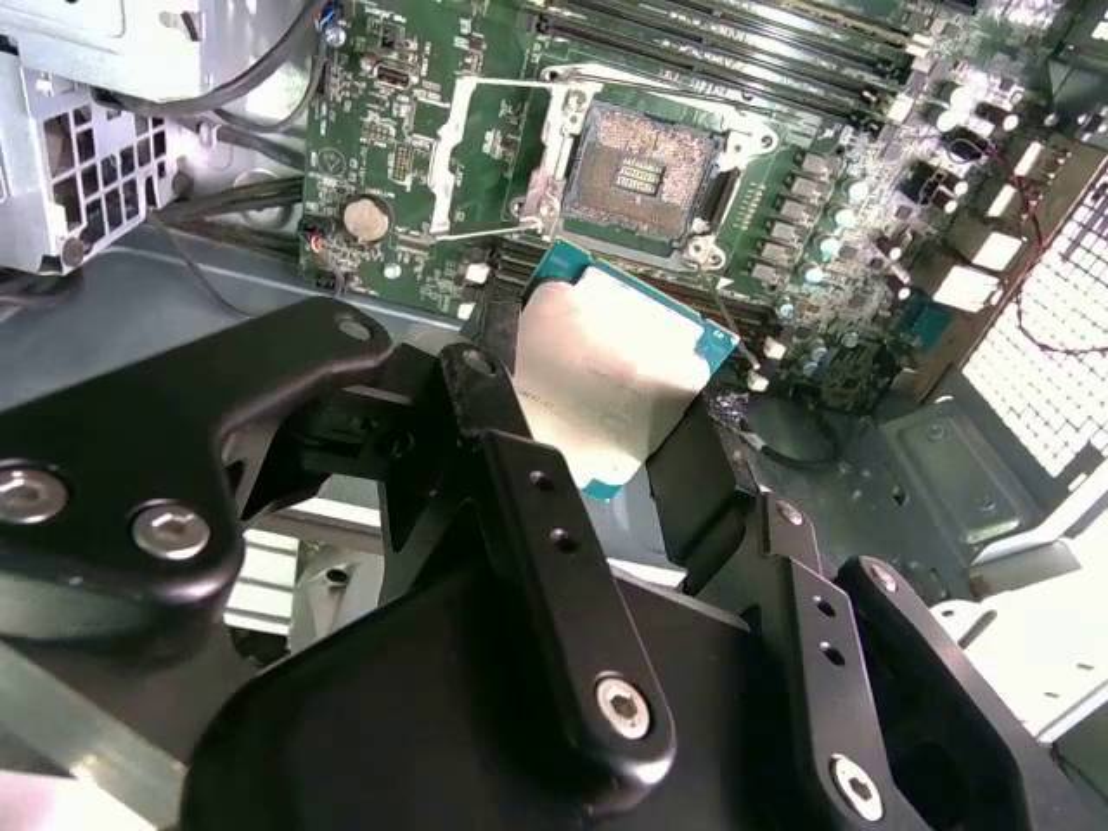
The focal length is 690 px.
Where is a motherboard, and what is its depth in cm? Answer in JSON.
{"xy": [786, 163], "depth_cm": 29.6}
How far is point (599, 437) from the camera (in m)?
0.149
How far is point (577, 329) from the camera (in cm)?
14.3
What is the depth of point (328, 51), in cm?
27.5
